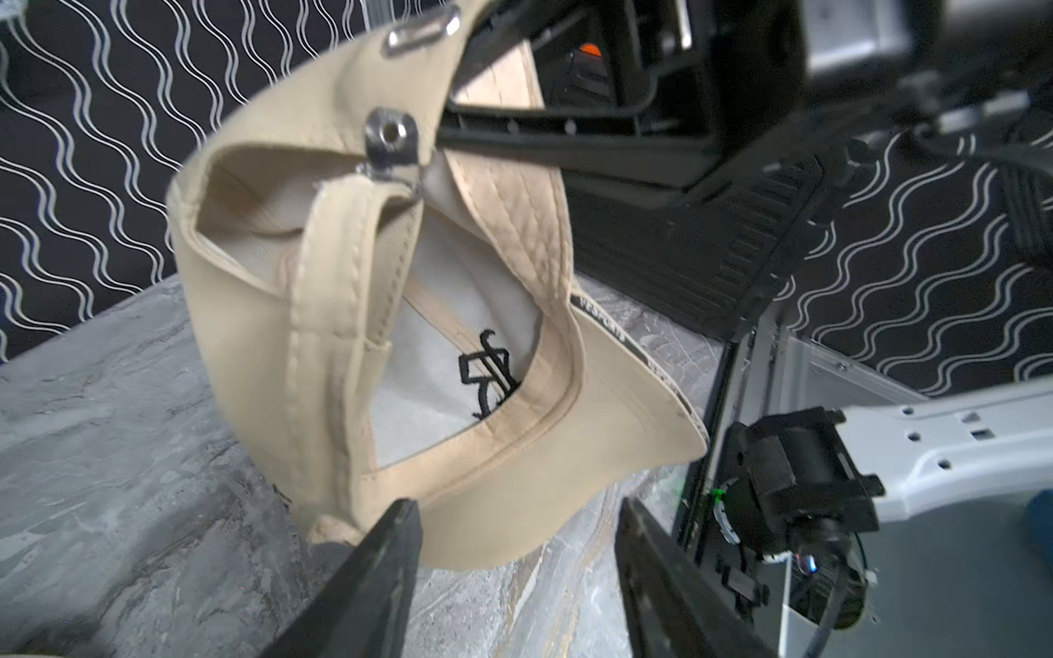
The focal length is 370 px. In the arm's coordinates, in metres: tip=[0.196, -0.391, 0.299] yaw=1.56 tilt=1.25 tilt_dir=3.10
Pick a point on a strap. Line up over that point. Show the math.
Strap: pixel (363, 225)
Where the gripper would land: (488, 643)
Gap right in the picture ≈ -0.043 m
Gap up in the picture ≈ 0.048 m
Picture right, in the arm's axes = (cos(yaw), sin(yaw)) = (cos(1.56), sin(1.56)) = (0.011, 1.000)
Picture up, in the arm's axes = (-sin(yaw), cos(yaw)) = (-1.000, 0.011)
Move = gap right · picture right + gap up · picture up = -0.043 · (0.011, 1.000) + 0.048 · (-1.000, 0.011) = (-0.048, -0.042) m
Goal = tip + move = (0.196, -0.391) + (-0.048, -0.042) = (0.148, -0.433) m
Length of the move = √((-0.048)² + (-0.042)²) = 0.064 m
Lined up before moving (within 0.02 m)? 0.064 ≥ 0.02, so no
